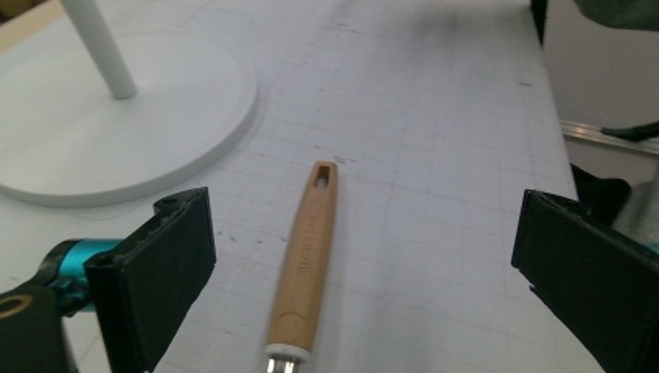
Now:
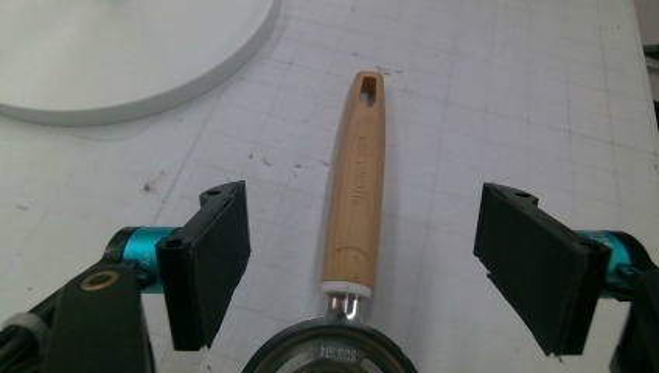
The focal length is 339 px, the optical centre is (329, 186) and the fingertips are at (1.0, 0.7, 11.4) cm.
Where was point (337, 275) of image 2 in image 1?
[278, 338]
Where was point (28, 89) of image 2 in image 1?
[41, 177]
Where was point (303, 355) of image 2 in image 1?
out of view
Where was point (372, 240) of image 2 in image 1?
[312, 306]
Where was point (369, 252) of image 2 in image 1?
[308, 317]
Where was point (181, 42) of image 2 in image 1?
[172, 138]
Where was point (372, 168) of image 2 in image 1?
[317, 243]
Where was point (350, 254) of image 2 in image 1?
[291, 318]
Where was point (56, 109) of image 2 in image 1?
[60, 193]
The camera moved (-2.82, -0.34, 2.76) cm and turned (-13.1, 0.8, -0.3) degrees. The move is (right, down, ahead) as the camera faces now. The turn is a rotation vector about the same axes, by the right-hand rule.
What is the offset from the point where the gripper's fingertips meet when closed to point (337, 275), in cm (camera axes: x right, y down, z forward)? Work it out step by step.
Match in image 1: (278, 338)
Lens distortion: small
Corrected for the turn = (278, 338) rotated by (13.1, -0.8, 0.3) degrees = (276, 252)
Disparity in x = 276 - 337 = -61 px
Pixels from centre = 276 - 329 = -53 px
Depth = (focal length * move right - pixels from centre * move ahead) / disparity = (339 * (-2.82) - (-53) * 2.76) / (-61) = (-955.98 - (-146.28)) / (-61) = -809.7 / (-61) = 13.3 cm
Right of the camera = (x - centre x) * depth / focal length = (337 - 329) * 13.3 / 339 = 0.3 cm
Down from the camera = (y - centre y) * depth / focal length = (275 - 186) * 13.3 / 339 = 3.5 cm
Offset = (right, down, depth) - fingertips = (0.3, 3.5, 13.3) - (1.0, 0.7, 11.4) = (-0.7, 2.8, 1.9) cm
Between the fingers? no
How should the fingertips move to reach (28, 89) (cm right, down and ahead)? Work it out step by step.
Match in image 1: (41, 177)
Lens distortion: small
Corrected for the turn = (41, 177) rotated by (13.1, -0.8, 0.3) degrees = (23, 95)
Disparity in y = 95 - 89 = 6 px, too small to triangulate
Depth by eye: about 17.5 cm
Right of the camera: about -15.7 cm
Down from the camera: about -5.1 cm
Offset = (right, down, depth) - fingertips = (-15.7, -5.1, 17.5) - (1.0, 0.7, 11.4) = (-16.7, -5.8, 6.1) cm
Between the fingers? no
